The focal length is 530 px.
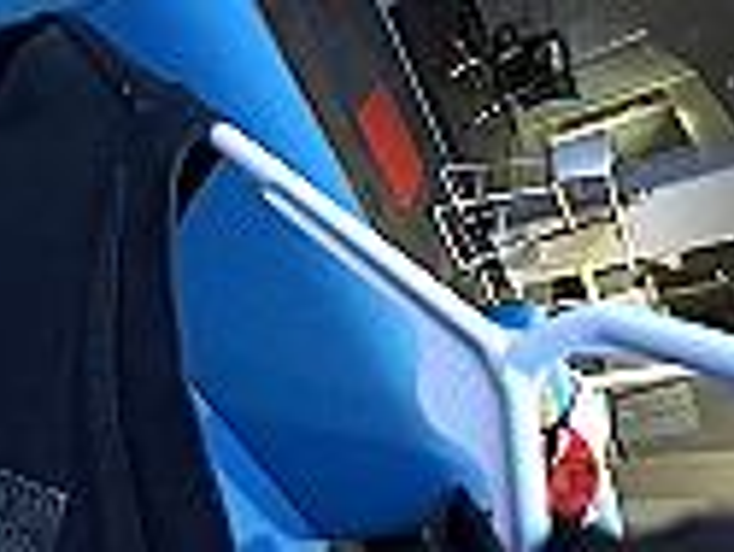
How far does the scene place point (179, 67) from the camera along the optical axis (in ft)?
1.735

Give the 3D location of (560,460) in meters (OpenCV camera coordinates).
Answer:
(0.630, 0.602, 1.667)

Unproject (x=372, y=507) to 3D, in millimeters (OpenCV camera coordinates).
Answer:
(10, 385, 860)

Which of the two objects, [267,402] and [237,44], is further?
[267,402]

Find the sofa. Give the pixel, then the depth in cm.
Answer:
(284, 367), 74.8 cm

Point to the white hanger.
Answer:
(490, 367)

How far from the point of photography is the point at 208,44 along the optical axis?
53.2 cm

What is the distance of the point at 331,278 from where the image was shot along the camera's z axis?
2.181ft

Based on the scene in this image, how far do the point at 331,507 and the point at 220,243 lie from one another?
0.510 m

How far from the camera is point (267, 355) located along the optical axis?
74.2 cm

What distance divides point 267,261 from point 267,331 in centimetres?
11.6

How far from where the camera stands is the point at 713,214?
3.451m

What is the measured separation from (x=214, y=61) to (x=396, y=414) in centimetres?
50.8

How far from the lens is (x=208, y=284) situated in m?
0.682

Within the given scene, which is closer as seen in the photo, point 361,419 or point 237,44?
point 237,44

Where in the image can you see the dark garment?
[32, 296]

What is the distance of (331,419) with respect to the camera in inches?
30.95

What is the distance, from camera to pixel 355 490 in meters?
0.849

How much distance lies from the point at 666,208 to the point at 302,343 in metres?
3.526
